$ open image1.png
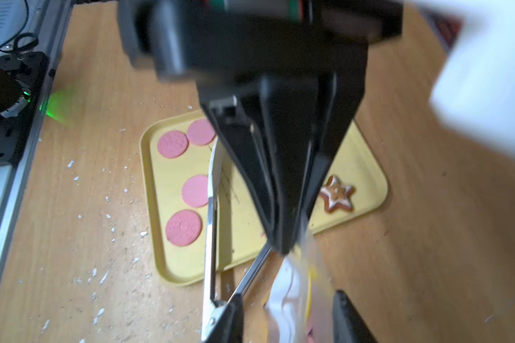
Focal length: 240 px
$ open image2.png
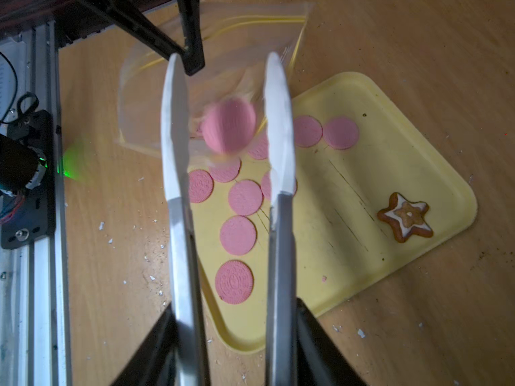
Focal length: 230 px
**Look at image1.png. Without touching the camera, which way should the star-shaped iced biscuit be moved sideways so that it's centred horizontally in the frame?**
left

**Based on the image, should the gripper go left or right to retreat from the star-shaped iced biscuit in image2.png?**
left

